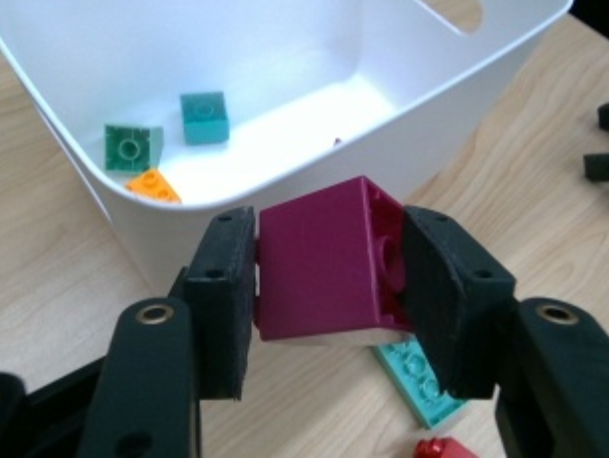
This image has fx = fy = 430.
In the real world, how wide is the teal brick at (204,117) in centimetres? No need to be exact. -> Probably around 3 centimetres.
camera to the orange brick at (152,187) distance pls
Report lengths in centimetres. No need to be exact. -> Looks like 27 centimetres.
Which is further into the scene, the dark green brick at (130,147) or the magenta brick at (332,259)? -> That would be the dark green brick.
